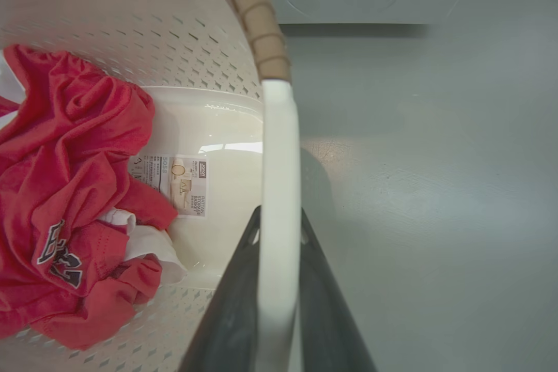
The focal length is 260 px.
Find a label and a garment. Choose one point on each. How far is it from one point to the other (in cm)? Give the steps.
Label: pixel (179, 183), depth ~ 24.0 cm
Garment: pixel (55, 196), depth ~ 16.1 cm
Gap in the image plane ~ 5.0 cm
Depth gap = 24.0 - 16.1 = 7.9 cm
Distance = sqrt(gap in the image plane**2 + depth gap**2) = sqrt(5.0**2 + 7.9**2) = 9.3 cm
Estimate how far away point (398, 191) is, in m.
0.201
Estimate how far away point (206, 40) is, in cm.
14.7
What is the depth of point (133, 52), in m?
0.173
